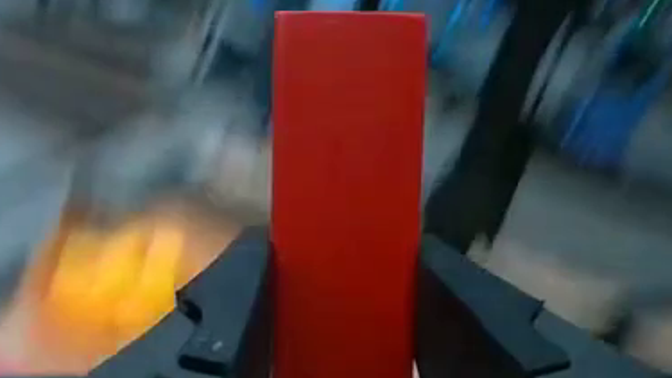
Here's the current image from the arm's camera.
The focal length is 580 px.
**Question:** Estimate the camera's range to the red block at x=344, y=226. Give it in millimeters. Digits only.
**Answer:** 91

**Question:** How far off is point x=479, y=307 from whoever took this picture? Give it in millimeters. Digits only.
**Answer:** 78

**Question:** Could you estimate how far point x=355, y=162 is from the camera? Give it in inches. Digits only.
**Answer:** 3.6

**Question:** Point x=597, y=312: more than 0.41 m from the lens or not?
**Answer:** Yes

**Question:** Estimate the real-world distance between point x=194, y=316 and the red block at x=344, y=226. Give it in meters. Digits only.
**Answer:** 0.029

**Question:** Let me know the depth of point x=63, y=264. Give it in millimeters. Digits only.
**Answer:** 543

